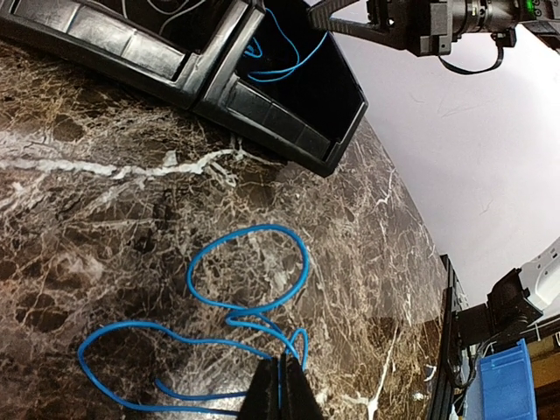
Less than 20 cm from the camera: is that where the table at (106, 201) is?
Yes
Which is the far one, the spot at pixel (412, 80) or the spot at pixel (437, 332)?
The spot at pixel (412, 80)
Estimate the distance that separates the spot at pixel (265, 115) and the table at (106, 201). [centimetres]
10.2 cm
what's the real distance the spot at pixel (29, 326) to the spot at pixel (328, 202)
[centimetres]
23.9 cm
The spot at pixel (17, 217) — depth, in centimetres?
8.7 cm
what is distance of the spot at pixel (29, 326) to the camera
[centimetres]
7.6 cm
